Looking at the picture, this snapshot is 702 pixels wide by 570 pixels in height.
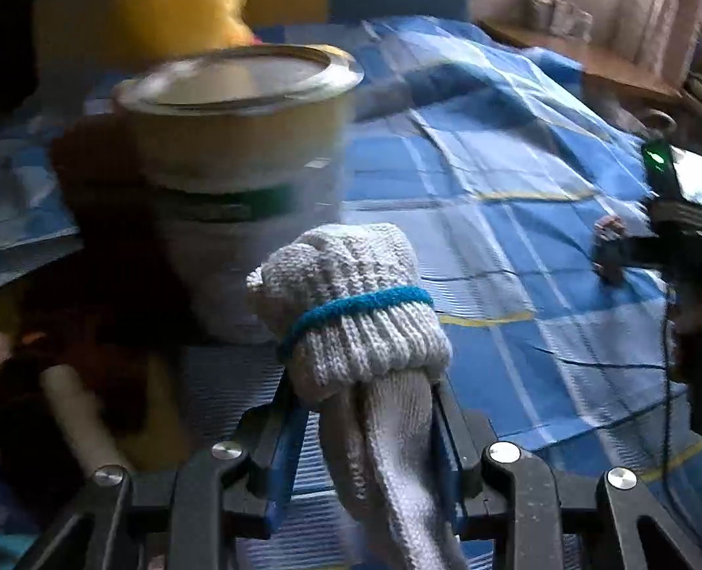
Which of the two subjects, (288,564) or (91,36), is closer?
(288,564)

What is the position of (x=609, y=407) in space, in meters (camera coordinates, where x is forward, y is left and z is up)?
(0.232, -0.182, -0.089)

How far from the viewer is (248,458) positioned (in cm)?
7.8

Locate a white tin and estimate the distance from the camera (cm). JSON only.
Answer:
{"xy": [243, 160], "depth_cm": 16.7}

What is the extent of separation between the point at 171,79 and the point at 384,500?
22.0 cm

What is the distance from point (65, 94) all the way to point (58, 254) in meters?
0.46

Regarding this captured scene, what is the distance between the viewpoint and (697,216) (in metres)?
0.19

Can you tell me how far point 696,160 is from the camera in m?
0.21

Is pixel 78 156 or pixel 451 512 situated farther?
pixel 78 156

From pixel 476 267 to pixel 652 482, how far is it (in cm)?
22.5

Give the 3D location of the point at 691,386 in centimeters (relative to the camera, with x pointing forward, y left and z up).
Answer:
(19.4, -23.1, -7.3)

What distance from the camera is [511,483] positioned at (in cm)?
6.9

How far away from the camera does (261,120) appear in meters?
0.16

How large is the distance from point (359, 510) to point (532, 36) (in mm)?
1357

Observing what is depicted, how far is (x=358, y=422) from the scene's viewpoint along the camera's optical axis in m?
0.10

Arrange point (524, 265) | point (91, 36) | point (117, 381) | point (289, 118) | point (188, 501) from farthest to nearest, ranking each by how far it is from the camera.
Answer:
point (91, 36), point (524, 265), point (117, 381), point (289, 118), point (188, 501)

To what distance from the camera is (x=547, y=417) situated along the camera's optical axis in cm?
23.1

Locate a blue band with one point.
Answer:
(365, 305)

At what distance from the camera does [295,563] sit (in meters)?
0.17
